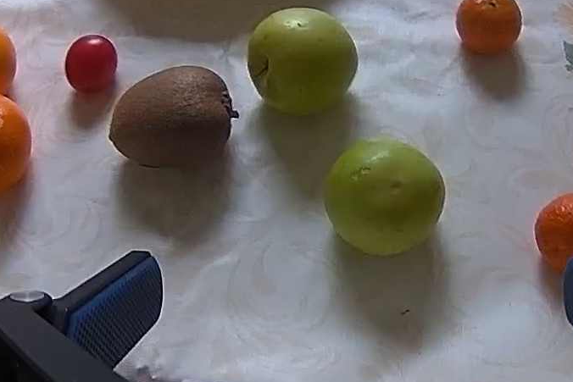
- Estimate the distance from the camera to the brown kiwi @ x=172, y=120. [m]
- 0.283 m, roughly.
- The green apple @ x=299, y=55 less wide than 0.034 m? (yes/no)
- no
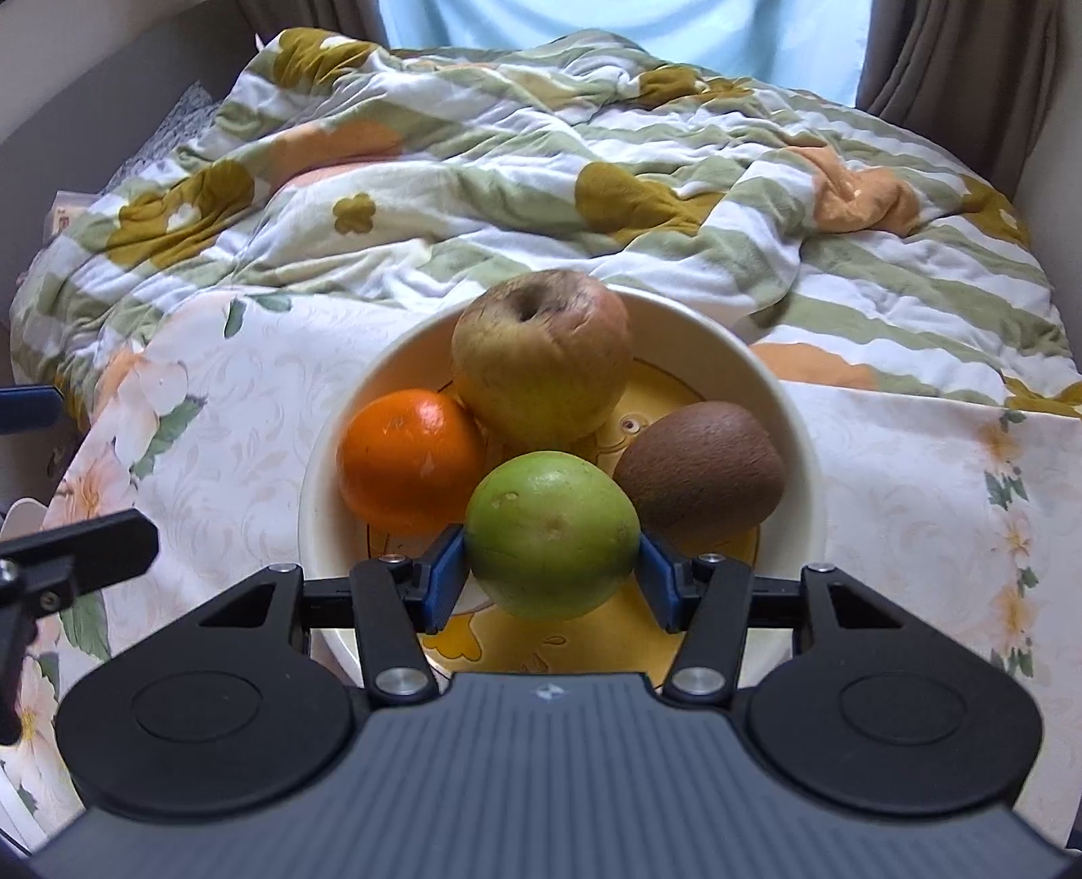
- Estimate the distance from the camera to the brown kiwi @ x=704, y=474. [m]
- 0.164 m, roughly.
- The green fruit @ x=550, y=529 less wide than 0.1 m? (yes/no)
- yes
